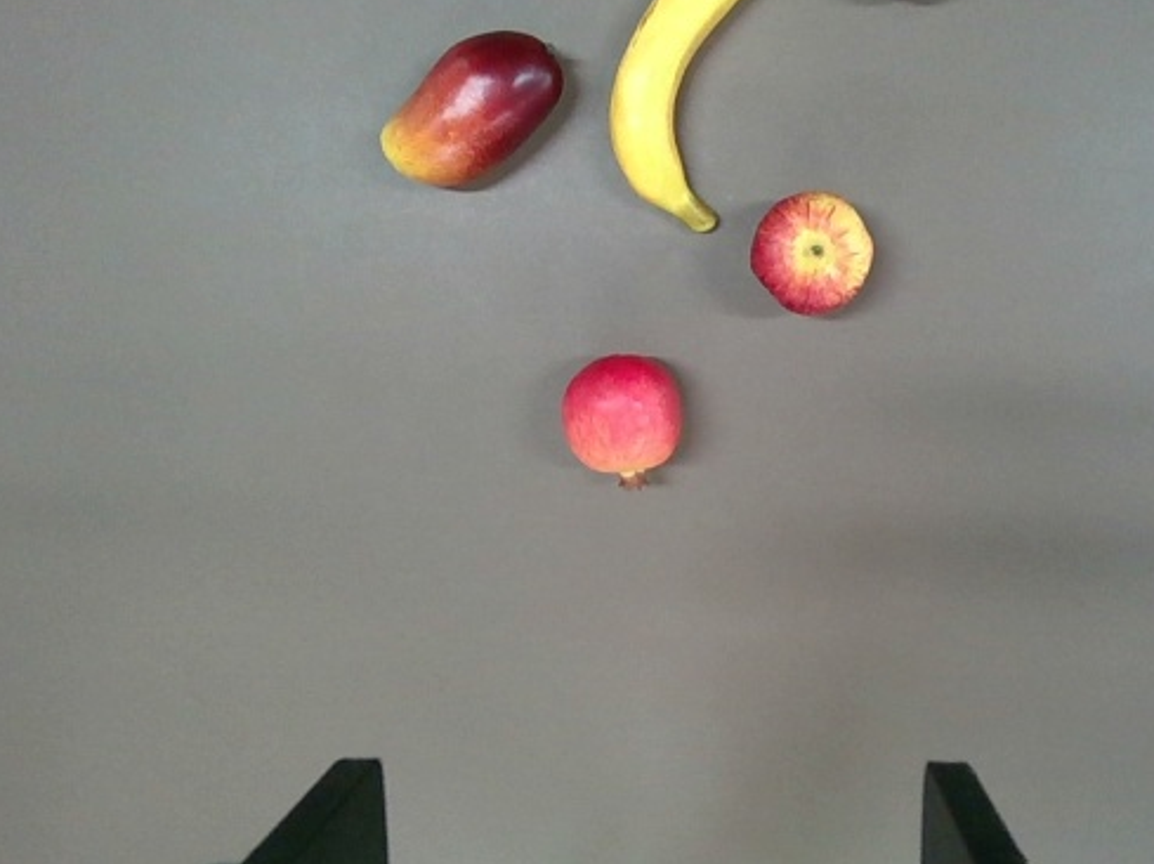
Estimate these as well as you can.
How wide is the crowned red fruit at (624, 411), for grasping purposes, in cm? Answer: approximately 8.1 centimetres
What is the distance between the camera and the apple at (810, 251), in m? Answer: approximately 0.542 metres
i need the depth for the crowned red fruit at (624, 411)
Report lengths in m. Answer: approximately 0.568 metres
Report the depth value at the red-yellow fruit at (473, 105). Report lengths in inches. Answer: approximately 21.4 inches
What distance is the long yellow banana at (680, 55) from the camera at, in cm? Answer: approximately 55.2 centimetres
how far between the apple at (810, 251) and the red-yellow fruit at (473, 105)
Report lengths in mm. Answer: approximately 220 millimetres
